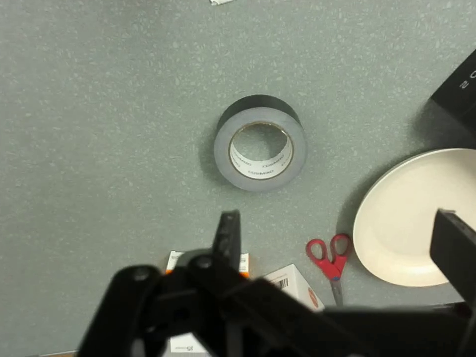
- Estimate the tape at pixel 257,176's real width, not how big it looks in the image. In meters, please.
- 0.115 meters
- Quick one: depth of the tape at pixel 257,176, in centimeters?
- 48.7 centimeters
